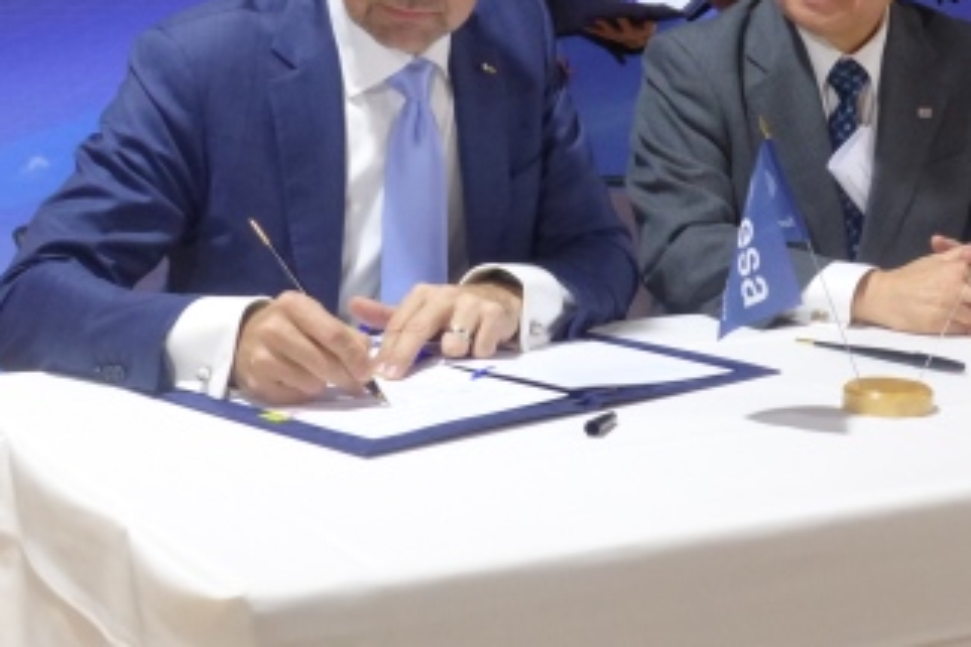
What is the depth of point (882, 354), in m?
2.48
